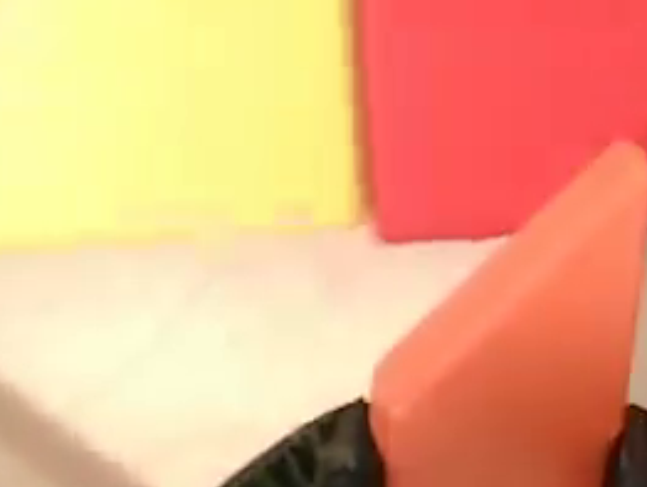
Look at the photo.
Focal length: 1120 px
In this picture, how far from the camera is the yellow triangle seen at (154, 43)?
The range from the camera to the yellow triangle seen at (154, 43) is 138 mm.
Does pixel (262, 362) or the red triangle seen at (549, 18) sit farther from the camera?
Between pixel (262, 362) and the red triangle seen at (549, 18), the more distant from the lens is pixel (262, 362).
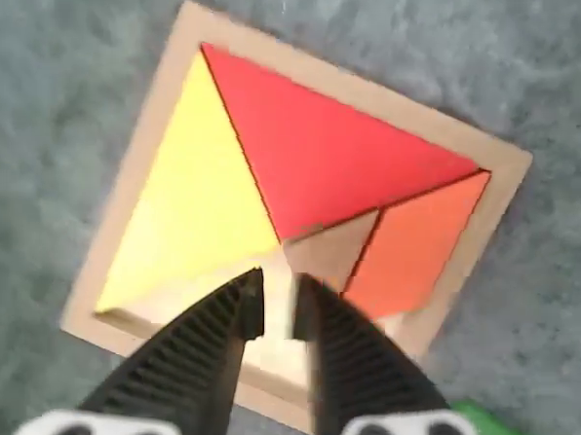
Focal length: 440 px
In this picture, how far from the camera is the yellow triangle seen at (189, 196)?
The range from the camera to the yellow triangle seen at (189, 196) is 151 mm.
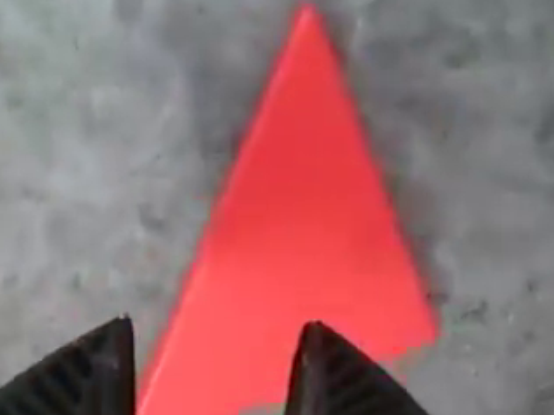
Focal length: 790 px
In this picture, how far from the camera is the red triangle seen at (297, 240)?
The range from the camera to the red triangle seen at (297, 240) is 154 mm.
